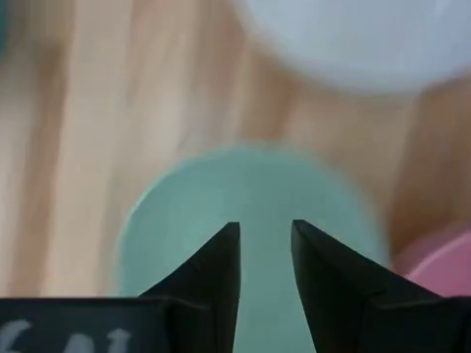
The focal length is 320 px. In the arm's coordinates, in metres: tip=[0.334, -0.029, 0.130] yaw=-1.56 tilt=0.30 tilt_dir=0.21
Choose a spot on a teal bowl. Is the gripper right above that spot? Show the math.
Teal bowl: at (261, 186)
Where the gripper would land: (259, 202)
Offset right in the picture ≈ 0.000 m
Offset up in the picture ≈ 0.009 m
Picture right, in the arm's axes = (cos(yaw), sin(yaw)) = (cos(-1.56), sin(-1.56)) = (0.011, -1.000)
Picture up, in the arm's axes = (-sin(yaw), cos(yaw)) = (1.000, 0.011)
Move = offset right × picture right + offset up × picture up = 0.000 × (0.011, -1.000) + 0.009 × (1.000, 0.011) = (0.009, 0.000) m
Target = tip + move = (0.334, -0.029) + (0.009, 0.000) = (0.343, -0.029) m
Length of the move = √(0.009² + 0.000²) = 0.009 m
Lined up (within 0.02 m)? 0.009 < 0.02, so yes
